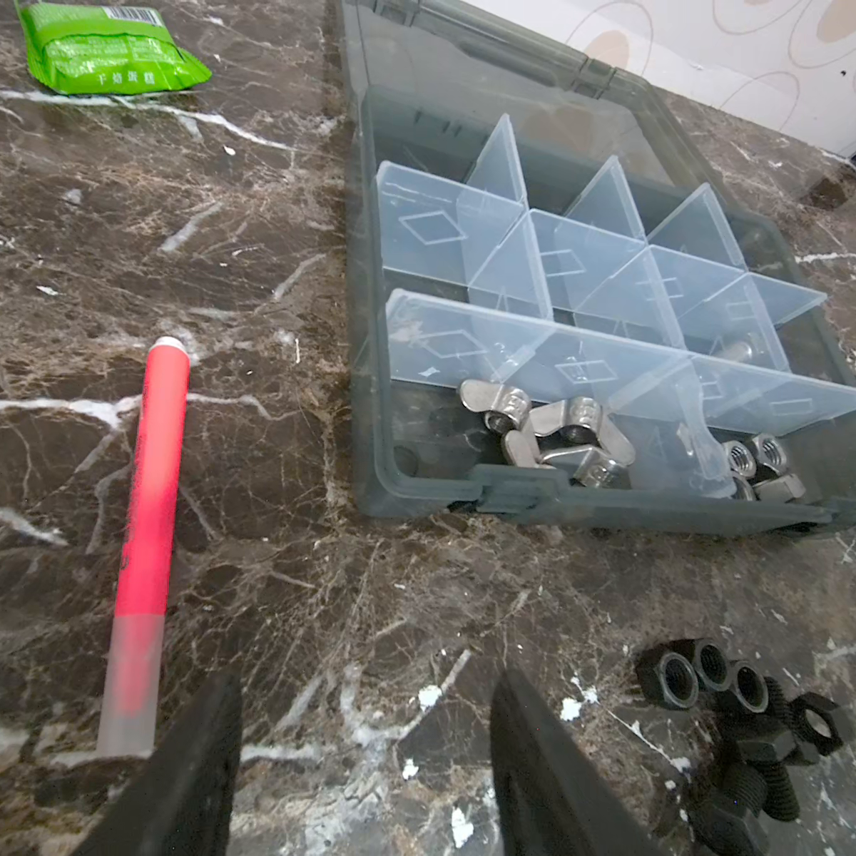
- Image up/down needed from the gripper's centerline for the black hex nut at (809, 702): down
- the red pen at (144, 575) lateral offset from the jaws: left by 7.1 centimeters
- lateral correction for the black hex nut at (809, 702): right
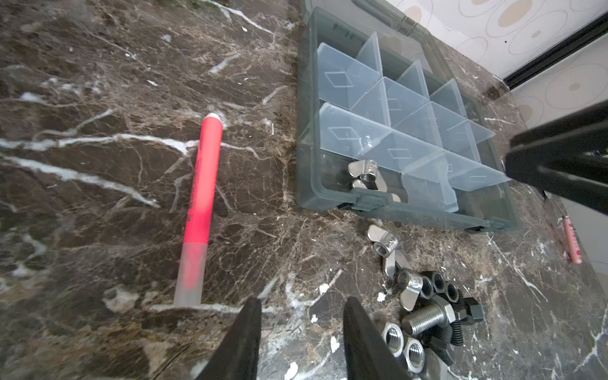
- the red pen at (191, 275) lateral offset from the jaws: left by 7.0 centimeters
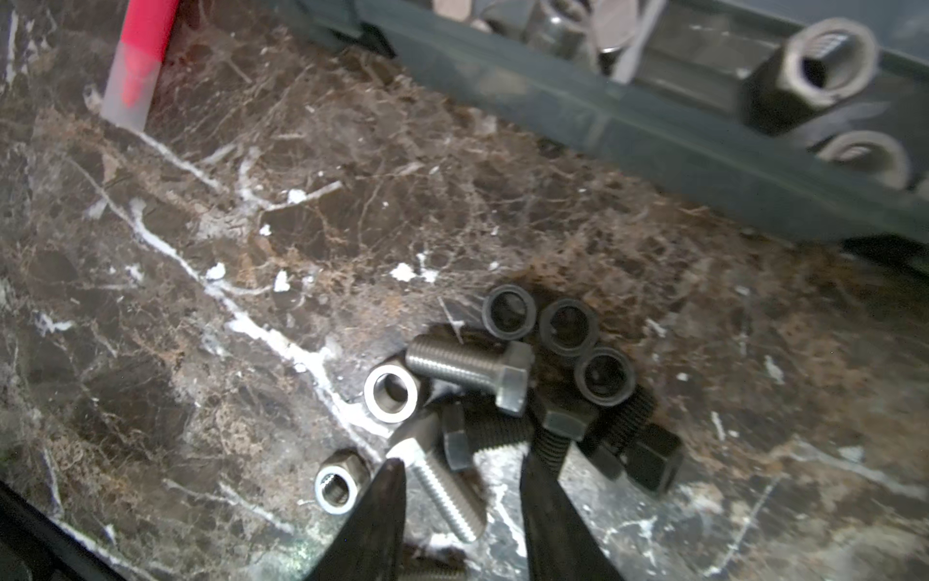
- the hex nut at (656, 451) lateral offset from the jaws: right by 6.5 centimeters
